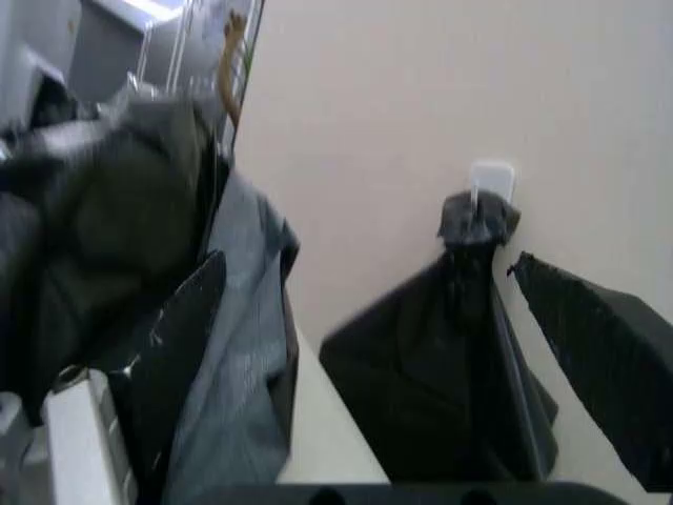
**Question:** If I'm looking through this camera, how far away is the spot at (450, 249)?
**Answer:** 36.7 centimeters

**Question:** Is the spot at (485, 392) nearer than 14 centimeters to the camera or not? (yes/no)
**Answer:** No

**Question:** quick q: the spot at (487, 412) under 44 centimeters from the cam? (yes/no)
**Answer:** Yes

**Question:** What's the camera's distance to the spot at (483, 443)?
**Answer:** 31.5 centimeters

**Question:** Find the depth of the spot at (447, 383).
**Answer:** 35.3 centimeters

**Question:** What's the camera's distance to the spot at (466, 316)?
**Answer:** 34.8 centimeters

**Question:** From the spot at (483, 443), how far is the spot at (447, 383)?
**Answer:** 5.3 centimeters

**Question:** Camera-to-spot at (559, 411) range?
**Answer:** 32.1 centimeters

